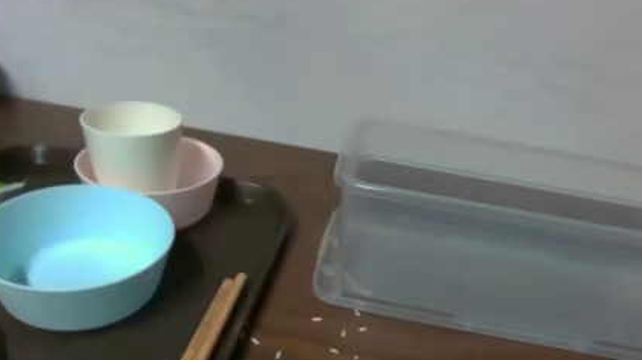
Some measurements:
Edge to edge, how wide is the small white cup seen at (118, 143)? I need it in meters. Digits only.
0.064
Checking: how far is the black tray seen at (233, 242) from my camera right now? I need it in meters. Digits only.
0.419
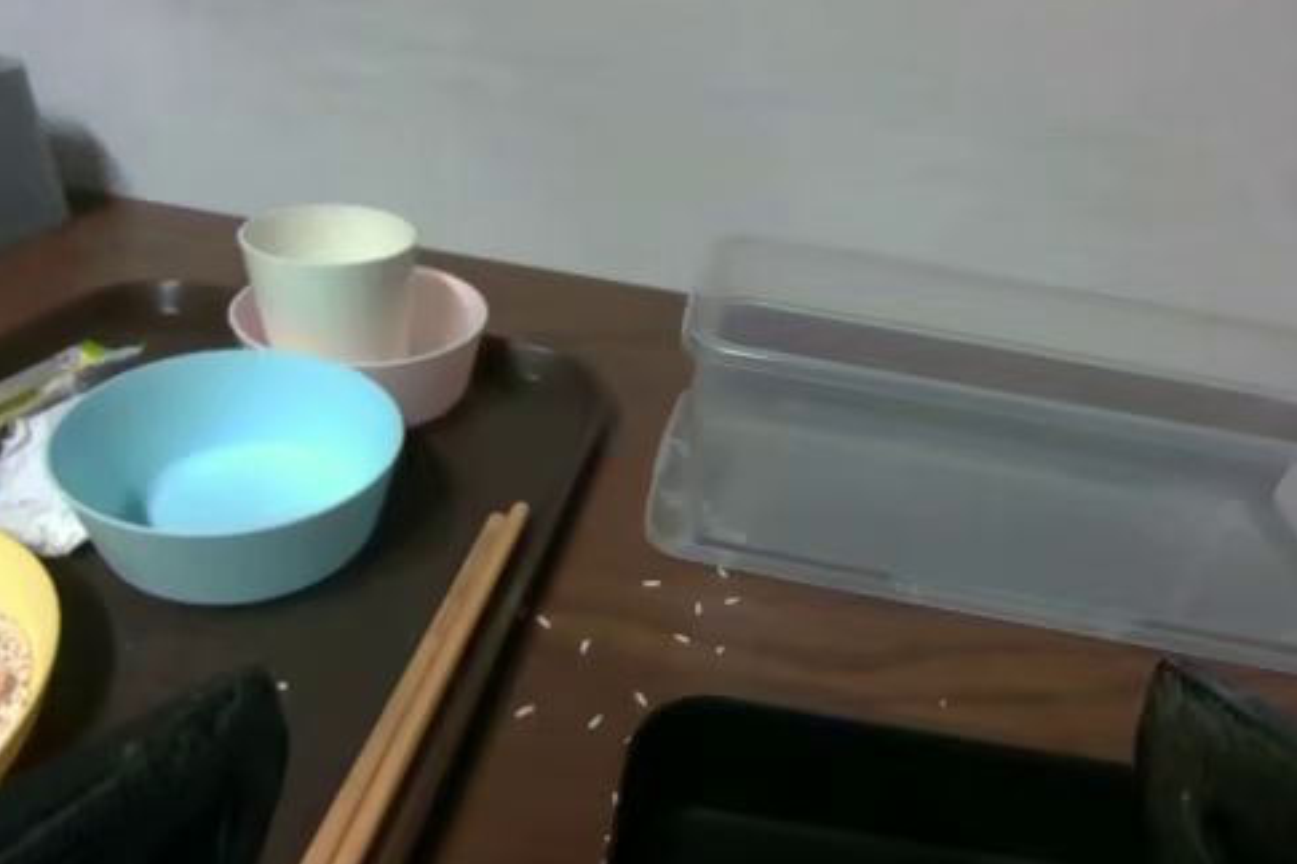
Checking: how far is the light blue bowl seen at (225, 453) from my camera right now? I need it in meters. Digits only.
0.361
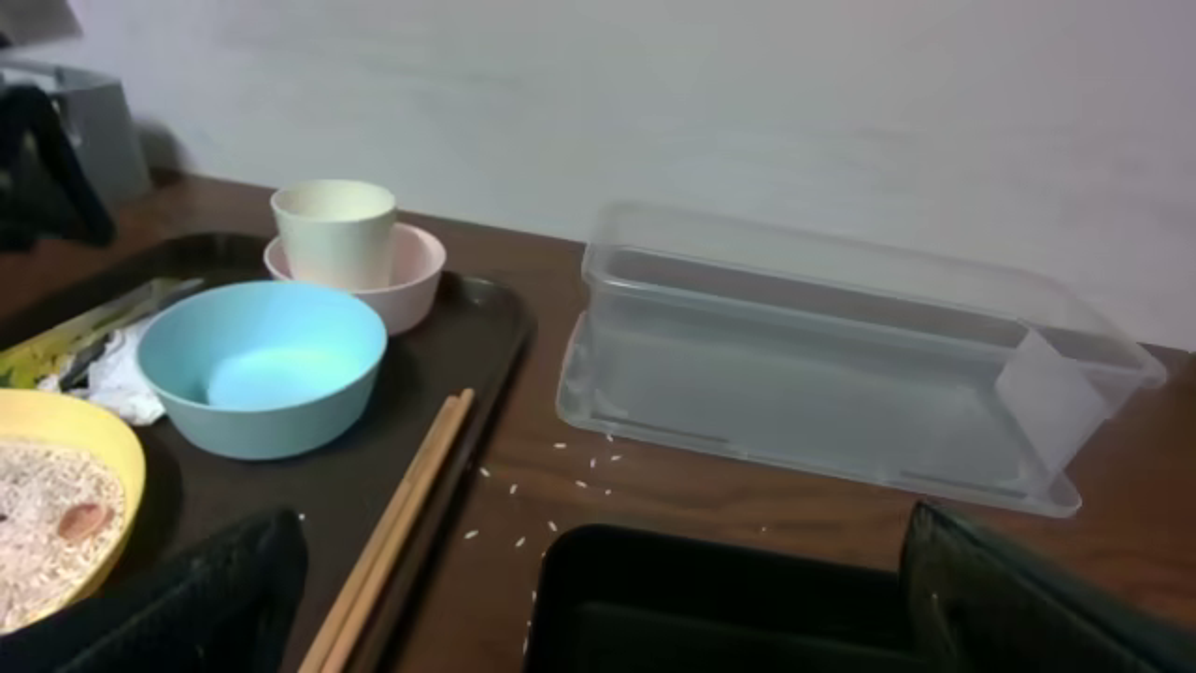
Checking: how far is the black tray seen at (458, 354) from my camera right now? I need it in meters. Digits only.
0.416
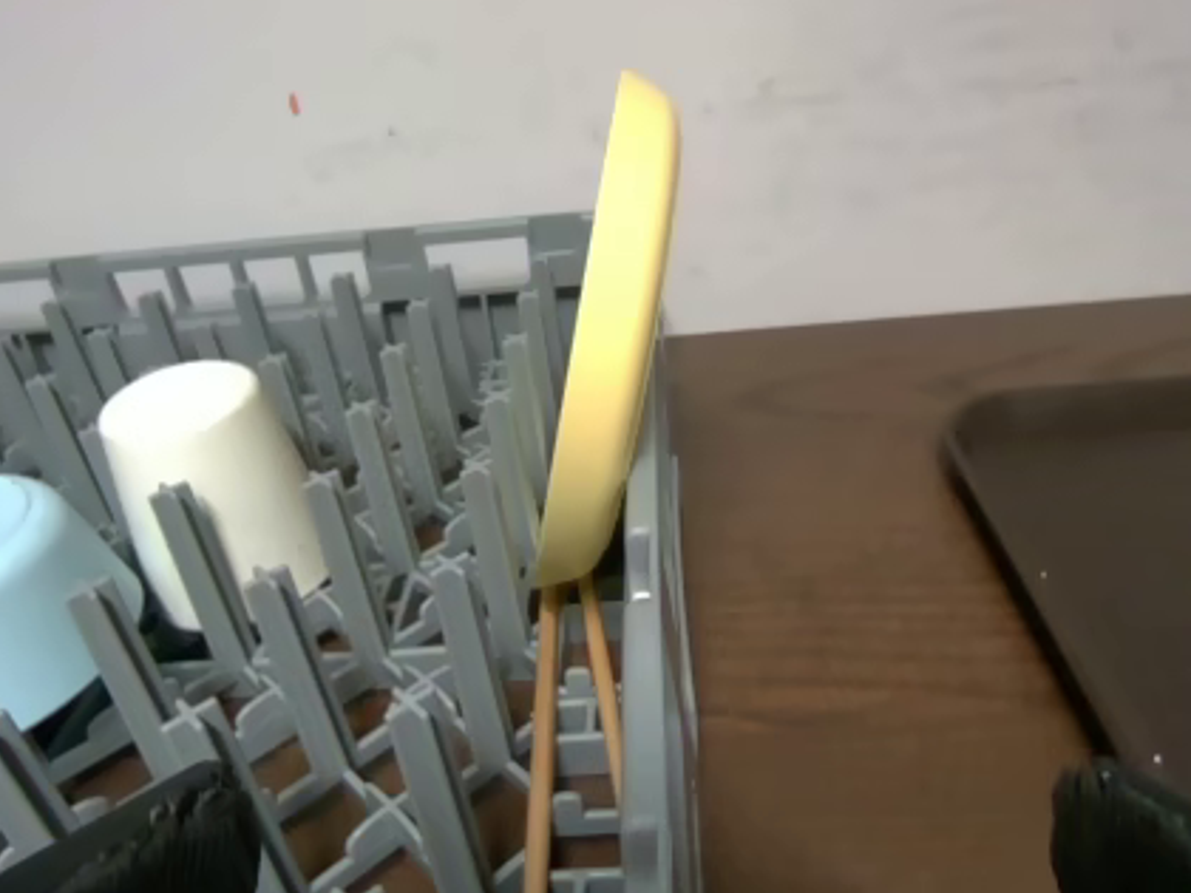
Checking: how far is the white cup seen at (188, 426) from my camera right now? I need it in meters. Digits only.
0.320
